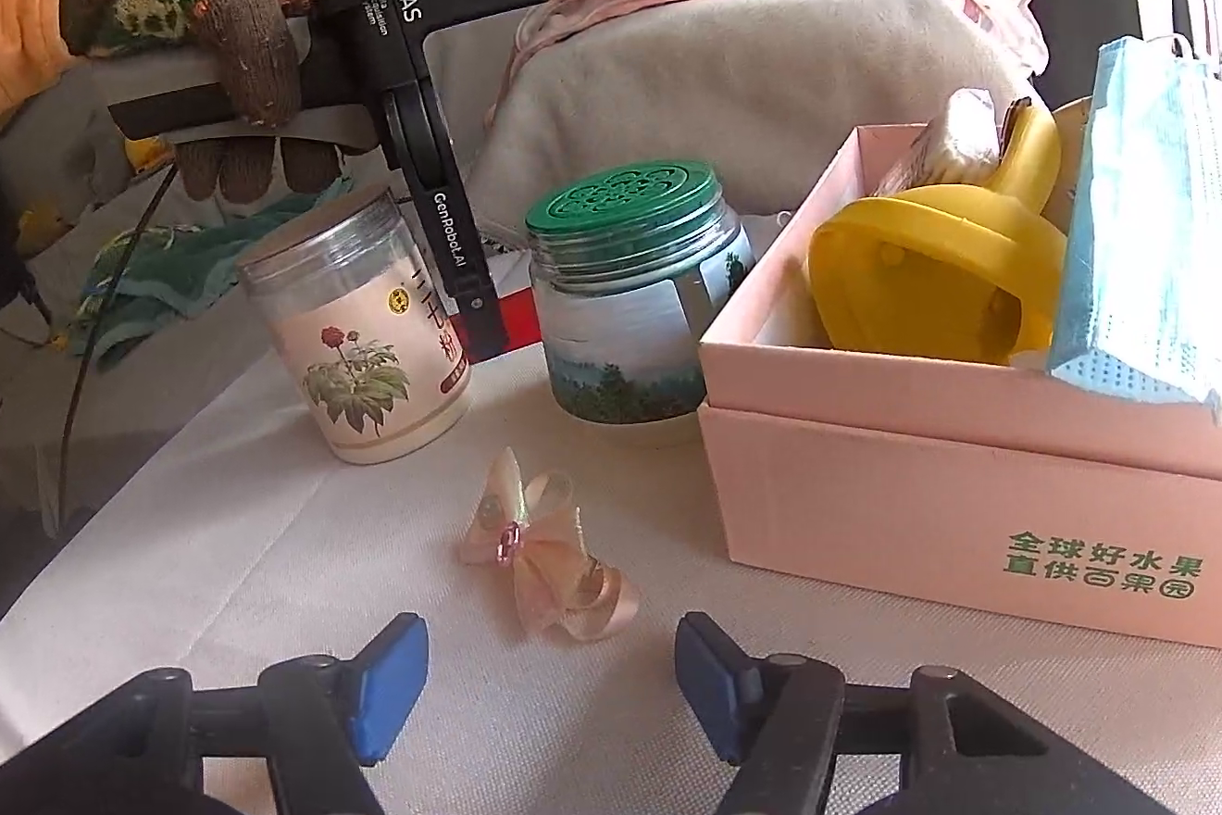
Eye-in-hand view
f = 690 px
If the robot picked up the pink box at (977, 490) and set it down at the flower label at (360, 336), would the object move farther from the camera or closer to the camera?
farther
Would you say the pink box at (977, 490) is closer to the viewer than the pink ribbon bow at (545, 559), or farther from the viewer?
closer
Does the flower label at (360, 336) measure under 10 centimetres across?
Yes.
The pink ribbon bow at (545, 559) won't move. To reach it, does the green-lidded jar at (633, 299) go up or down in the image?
down
